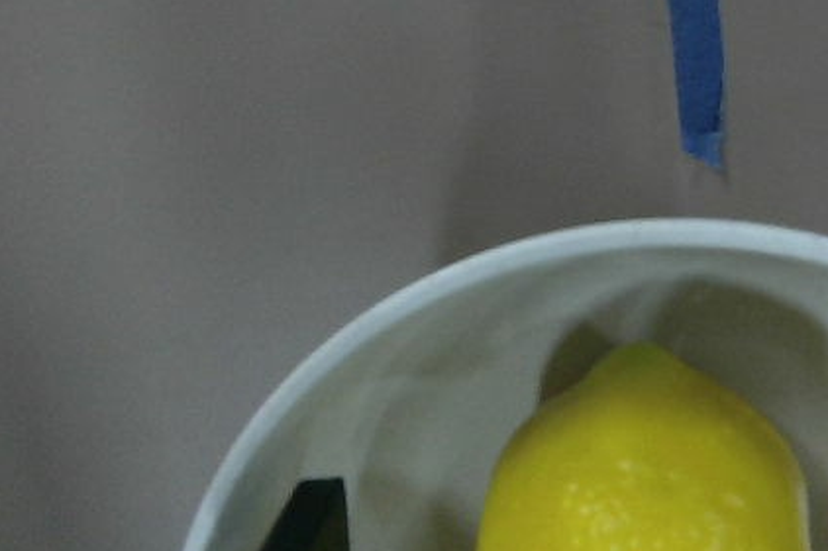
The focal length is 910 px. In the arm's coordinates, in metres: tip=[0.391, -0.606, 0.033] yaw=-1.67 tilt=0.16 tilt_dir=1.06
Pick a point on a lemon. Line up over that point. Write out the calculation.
Lemon: pixel (646, 508)
Going straight down, the gripper lands at: (618, 494)
Error right in the image ≈ 0.006 m
Error up in the image ≈ 0.007 m
Image right, in the arm's axes = (cos(yaw), sin(yaw)) = (cos(-1.67), sin(-1.67)) = (-0.099, -0.995)
Image up, in the arm's axes = (-sin(yaw), cos(yaw)) = (0.995, -0.099)
Move = error right * image right + error up * image up = 0.006 * (-0.099, -0.995) + 0.007 * (0.995, -0.099) = (0.006, -0.007) m
New position = tip + move = (0.391, -0.606) + (0.006, -0.007) = (0.397, -0.613) m
Length of the move = sqrt(0.006^2 + (-0.007)^2) = 0.009 m
Lined up to begin with (within 0.02 m)? 0.009 < 0.02, so yes
